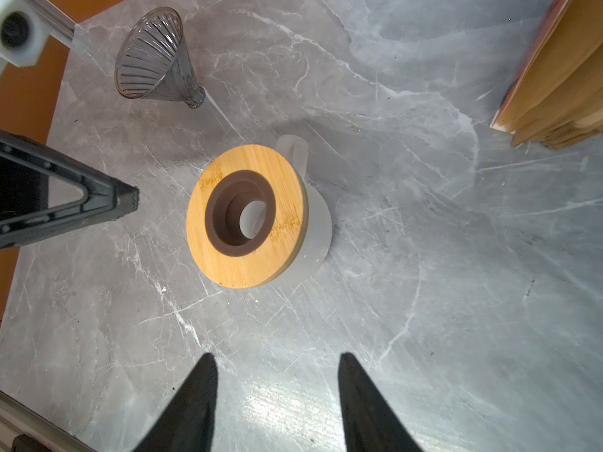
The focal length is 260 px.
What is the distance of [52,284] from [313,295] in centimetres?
45.6

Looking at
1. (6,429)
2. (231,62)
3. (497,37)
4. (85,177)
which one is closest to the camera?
(85,177)

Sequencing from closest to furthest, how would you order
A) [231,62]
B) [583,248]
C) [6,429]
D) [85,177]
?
[85,177], [583,248], [231,62], [6,429]

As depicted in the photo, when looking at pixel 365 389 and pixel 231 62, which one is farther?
pixel 231 62

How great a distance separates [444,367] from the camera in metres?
0.214

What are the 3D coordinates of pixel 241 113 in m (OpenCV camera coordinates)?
(-0.079, -0.137, 0.326)

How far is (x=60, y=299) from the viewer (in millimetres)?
391

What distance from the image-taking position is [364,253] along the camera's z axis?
0.247m

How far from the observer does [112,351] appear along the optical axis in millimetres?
334

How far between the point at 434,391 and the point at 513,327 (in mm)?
73

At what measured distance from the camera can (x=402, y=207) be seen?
0.796 ft

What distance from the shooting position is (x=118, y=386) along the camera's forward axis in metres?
0.321

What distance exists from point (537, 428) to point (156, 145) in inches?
19.11

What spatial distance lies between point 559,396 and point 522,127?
0.181 m

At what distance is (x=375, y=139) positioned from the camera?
26.1 cm

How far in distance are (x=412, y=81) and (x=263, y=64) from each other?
0.183 metres

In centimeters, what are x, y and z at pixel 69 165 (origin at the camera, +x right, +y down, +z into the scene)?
(-12.1, -3.0, 12.4)

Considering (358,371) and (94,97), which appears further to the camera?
(94,97)

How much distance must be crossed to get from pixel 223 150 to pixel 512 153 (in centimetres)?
29.3

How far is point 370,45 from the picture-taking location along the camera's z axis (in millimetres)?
280

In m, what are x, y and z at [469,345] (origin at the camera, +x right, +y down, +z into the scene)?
(0.128, 0.085, 0.211)

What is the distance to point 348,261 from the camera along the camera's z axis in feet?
0.823

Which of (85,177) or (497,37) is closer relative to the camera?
(85,177)
